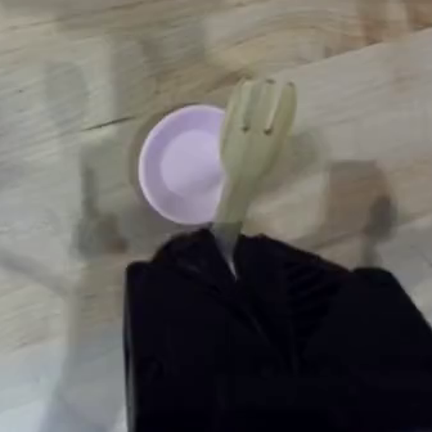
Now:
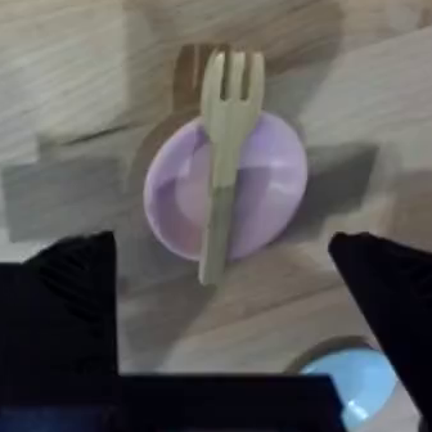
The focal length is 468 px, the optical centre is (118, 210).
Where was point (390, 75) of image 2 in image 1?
[308, 89]
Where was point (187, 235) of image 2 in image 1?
[172, 204]
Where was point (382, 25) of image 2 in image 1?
[298, 55]
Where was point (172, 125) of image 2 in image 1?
[159, 119]
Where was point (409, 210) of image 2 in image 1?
[339, 193]
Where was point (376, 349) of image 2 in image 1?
hidden
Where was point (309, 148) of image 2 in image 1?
hidden
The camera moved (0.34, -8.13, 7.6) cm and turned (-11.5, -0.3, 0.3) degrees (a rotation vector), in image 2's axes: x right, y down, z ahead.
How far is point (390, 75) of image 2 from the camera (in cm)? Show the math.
In image 1: (308, 89)
Lens distortion: small
With the camera's turn undone = (308, 89) rotated by (11.5, 0.3, -0.3) degrees = (325, -20)
Shift in y = -20 - 75 = -95 px
Pixels from centre = -20 - 210 = -230 px
Depth = (focal length * move down - pixels from centre * move ahead) / shift = (468 * (-8.13) - (-230) * 7.6) / (-95) = (-3804.84 - (-1748)) / (-95) = -2056.84 / (-95) = 21.7 cm
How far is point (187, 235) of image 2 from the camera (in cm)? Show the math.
In image 1: (172, 204)
Lens distortion: small
With the camera's turn undone = (172, 204) rotated by (11.5, 0.3, -0.3) degrees = (175, 108)
Shift in y = 108 - 235 = -127 px
Pixels from centre = 108 - 210 = -102 px
Depth = (focal length * move down - pixels from centre * move ahead) / shift = (468 * (-8.13) - (-102) * 7.6) / (-127) = (-3804.84 - (-775.2)) / (-127) = -3029.64 / (-127) = 23.9 cm
